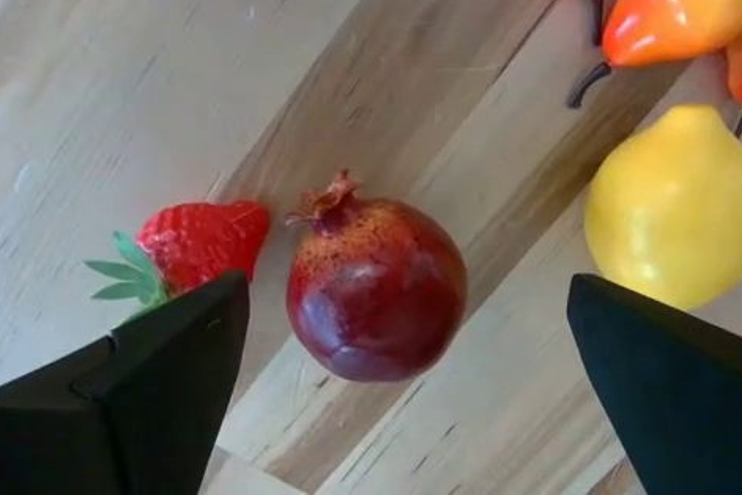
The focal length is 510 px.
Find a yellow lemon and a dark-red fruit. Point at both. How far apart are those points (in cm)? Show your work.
Yellow lemon: pixel (676, 210), depth ~ 12.4 cm
Dark-red fruit: pixel (375, 289), depth ~ 11.7 cm
Gap in the image plane ~ 7.6 cm
Depth gap = 12.4 - 11.7 = 0.7 cm
Distance = sqrt(gap in the image plane**2 + depth gap**2) = sqrt(7.6**2 + 0.7**2) = 7.6 cm
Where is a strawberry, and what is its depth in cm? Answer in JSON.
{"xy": [185, 248], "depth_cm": 12.6}
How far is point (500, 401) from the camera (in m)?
0.179
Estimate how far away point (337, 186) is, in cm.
13.0
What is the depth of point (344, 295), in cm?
11.8
